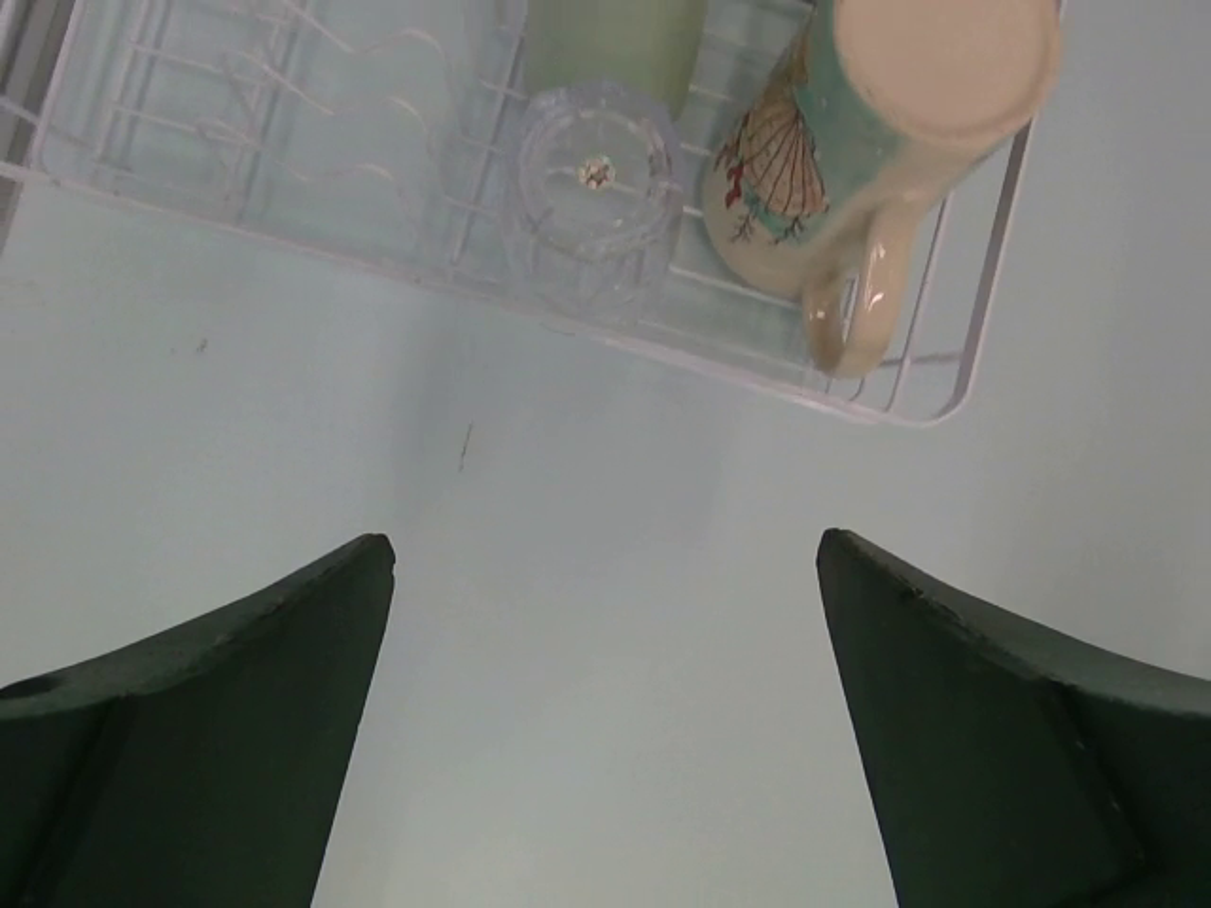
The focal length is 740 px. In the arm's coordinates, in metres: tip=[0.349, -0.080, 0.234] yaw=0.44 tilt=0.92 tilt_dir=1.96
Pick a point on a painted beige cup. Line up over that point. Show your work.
Painted beige cup: pixel (890, 95)
Going straight down, the gripper lands at: (580, 513)
Offset right in the picture: about 0.090 m
Offset up in the picture: about 0.130 m
Picture right, in the arm's axes = (cos(yaw), sin(yaw)) = (cos(0.44), sin(0.44)) = (0.905, 0.426)
Picture up, in the arm's axes = (-sin(yaw), cos(yaw)) = (-0.426, 0.905)
Move = offset right * picture right + offset up * picture up = 0.090 * (0.905, 0.426) + 0.130 * (-0.426, 0.905) = (0.026, 0.156) m
Goal = tip + move = (0.349, -0.080) + (0.026, 0.156) = (0.375, 0.076) m
Distance to move = sqrt(0.026^2 + 0.156^2) = 0.158 m
Lined up before the move (within 0.02 m)? 0.158 >= 0.02, so no
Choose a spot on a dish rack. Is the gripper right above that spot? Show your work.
Dish rack: pixel (326, 127)
Going straight down, the gripper lands at: (580, 513)
Offset right in the picture: about -0.126 m
Offset up in the picture: about 0.193 m
Picture right, in the arm's axes = (cos(yaw), sin(yaw)) = (cos(0.44), sin(0.44)) = (0.905, 0.426)
Picture up, in the arm's axes = (-sin(yaw), cos(yaw)) = (-0.426, 0.905)
Move = offset right * picture right + offset up * picture up = -0.126 * (0.905, 0.426) + 0.193 * (-0.426, 0.905) = (-0.196, 0.121) m
Goal = tip + move = (0.349, -0.080) + (-0.196, 0.121) = (0.153, 0.041) m
Distance to move = sqrt((-0.196)^2 + 0.121^2) = 0.230 m
Lined up (within 0.02 m)? 0.230 >= 0.02, so no
